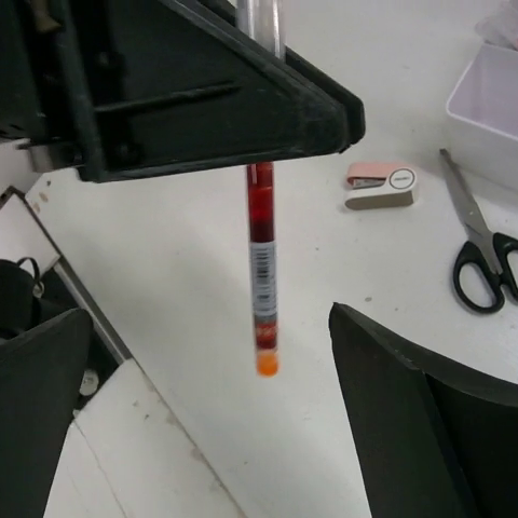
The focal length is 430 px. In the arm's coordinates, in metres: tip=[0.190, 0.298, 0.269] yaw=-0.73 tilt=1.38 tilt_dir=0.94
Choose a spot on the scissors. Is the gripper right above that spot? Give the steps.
Scissors: at (487, 250)
Going straight down, the gripper lands at: (361, 411)
Error right in the image ≈ 0.119 m
Error up in the image ≈ 0.111 m
Image right, in the arm's axes = (cos(yaw), sin(yaw)) = (cos(-0.73), sin(-0.73)) = (0.745, -0.667)
Image up, in the arm's axes = (-sin(yaw), cos(yaw)) = (0.667, 0.745)
Move = error right · image right + error up · image up = 0.119 · (0.745, -0.667) + 0.111 · (0.667, 0.745) = (0.163, 0.003) m
Goal = tip + move = (0.190, 0.298) + (0.163, 0.003) = (0.353, 0.301) m
Length of the move = √(0.163² + 0.003²) = 0.163 m
Lined up (within 0.02 m)? 0.163 ≥ 0.02, so no
